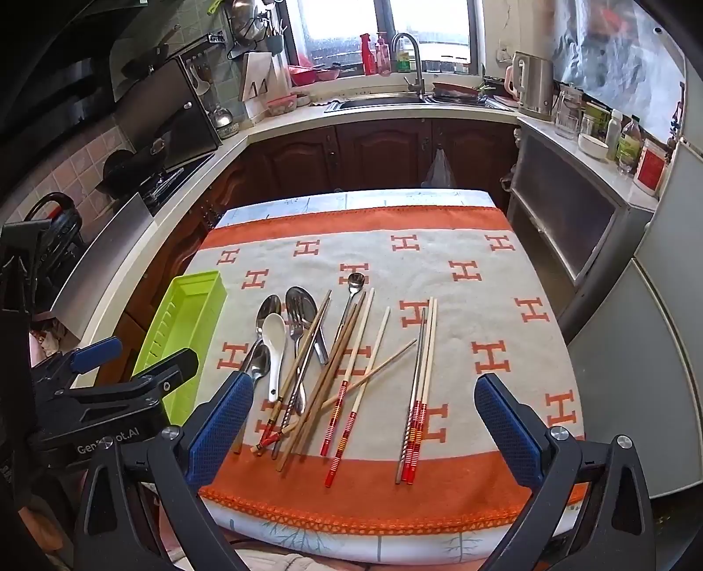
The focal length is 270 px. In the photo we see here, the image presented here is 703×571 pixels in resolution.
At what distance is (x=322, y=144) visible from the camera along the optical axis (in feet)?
2.968

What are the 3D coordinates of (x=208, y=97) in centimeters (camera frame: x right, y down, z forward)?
(-69.0, -91.2, 78.6)

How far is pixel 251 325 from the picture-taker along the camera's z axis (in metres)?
0.381

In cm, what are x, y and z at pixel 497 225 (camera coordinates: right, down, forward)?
(26.1, -14.9, 46.5)

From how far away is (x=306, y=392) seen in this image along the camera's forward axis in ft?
1.013

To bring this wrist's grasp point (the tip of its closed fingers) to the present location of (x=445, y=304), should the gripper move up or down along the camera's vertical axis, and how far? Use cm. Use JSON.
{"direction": "up", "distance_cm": 3.3}

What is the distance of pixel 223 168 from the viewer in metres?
0.706

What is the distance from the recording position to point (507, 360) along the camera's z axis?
29.9 centimetres

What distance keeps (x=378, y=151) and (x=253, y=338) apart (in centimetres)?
88.4

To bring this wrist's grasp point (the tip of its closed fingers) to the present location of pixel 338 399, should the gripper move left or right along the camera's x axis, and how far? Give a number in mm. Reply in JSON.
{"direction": "left", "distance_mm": 29}

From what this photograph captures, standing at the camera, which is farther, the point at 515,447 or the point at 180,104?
the point at 180,104

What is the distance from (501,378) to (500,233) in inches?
11.33

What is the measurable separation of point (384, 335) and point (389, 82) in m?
1.422

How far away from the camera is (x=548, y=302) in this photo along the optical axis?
13.57 inches

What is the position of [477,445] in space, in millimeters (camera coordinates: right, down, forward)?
(123, 154, 242)

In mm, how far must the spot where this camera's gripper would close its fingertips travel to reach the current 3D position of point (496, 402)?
63

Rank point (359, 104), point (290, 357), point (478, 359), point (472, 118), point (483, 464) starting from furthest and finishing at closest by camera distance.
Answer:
point (359, 104)
point (472, 118)
point (290, 357)
point (478, 359)
point (483, 464)

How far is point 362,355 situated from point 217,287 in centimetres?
26.0

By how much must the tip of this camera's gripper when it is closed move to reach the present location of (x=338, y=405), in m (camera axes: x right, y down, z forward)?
(-0.028, 0.075, 0.146)

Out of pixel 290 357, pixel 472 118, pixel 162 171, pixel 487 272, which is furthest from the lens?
pixel 472 118

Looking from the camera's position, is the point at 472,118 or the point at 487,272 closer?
the point at 487,272

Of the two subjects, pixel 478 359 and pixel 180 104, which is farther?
pixel 180 104

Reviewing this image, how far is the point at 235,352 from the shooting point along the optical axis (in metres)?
0.354

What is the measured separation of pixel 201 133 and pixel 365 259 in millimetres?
882

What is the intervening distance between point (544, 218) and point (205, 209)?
1106mm

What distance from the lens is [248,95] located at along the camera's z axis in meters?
0.834

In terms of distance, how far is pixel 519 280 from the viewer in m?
0.375
